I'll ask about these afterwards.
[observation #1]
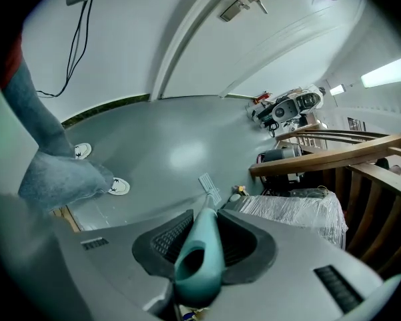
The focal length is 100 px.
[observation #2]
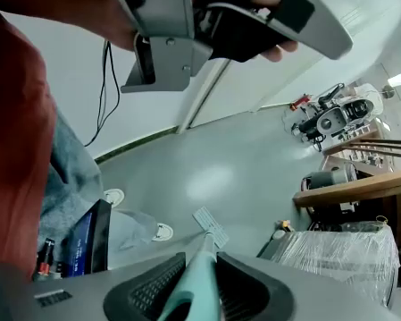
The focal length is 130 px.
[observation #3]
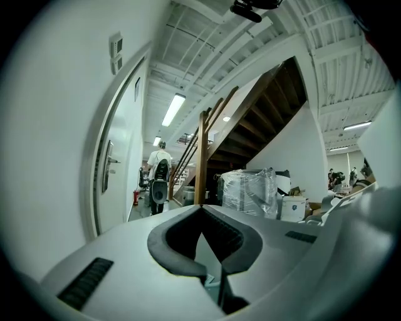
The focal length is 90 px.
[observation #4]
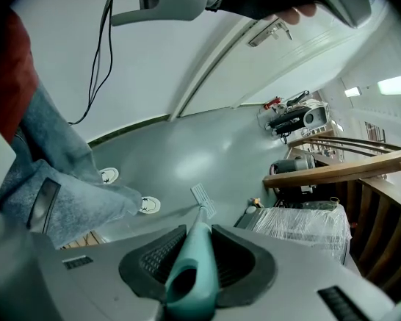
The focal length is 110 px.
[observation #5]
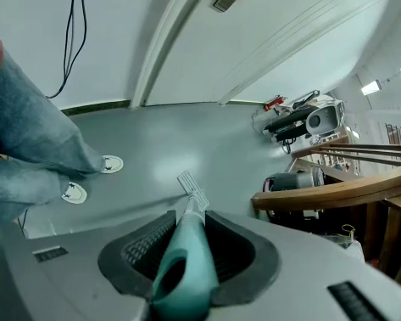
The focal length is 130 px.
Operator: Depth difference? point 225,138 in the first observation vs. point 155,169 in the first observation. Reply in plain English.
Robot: It's 0.59 meters farther away.
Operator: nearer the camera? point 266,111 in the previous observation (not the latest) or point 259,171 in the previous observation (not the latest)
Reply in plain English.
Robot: Point 259,171 in the previous observation (not the latest), it seems.
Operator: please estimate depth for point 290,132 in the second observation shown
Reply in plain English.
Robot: Close to 2.35 meters.
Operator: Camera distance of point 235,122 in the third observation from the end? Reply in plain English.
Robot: Maybe 1.61 meters.
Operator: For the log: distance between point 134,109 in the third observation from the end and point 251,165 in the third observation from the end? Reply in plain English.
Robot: Roughly 3.16 meters in a straight line.
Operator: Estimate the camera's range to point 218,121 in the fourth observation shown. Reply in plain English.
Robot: Close to 1.61 meters.
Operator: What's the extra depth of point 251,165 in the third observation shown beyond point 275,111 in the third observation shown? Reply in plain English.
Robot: Depth difference is 1.11 meters.
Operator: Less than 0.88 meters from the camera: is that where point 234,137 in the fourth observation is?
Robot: No
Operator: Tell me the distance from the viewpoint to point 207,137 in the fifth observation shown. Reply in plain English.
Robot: The camera is 1.49 meters from point 207,137 in the fifth observation shown.
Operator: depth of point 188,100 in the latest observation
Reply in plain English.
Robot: 1.33 meters, roughly.
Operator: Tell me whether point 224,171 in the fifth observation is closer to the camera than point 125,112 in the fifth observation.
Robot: No
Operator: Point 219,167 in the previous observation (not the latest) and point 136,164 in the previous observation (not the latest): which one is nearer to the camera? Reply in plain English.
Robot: The nearer one is point 136,164 in the previous observation (not the latest).
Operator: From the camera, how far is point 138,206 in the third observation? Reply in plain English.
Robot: Roughly 2.55 meters.
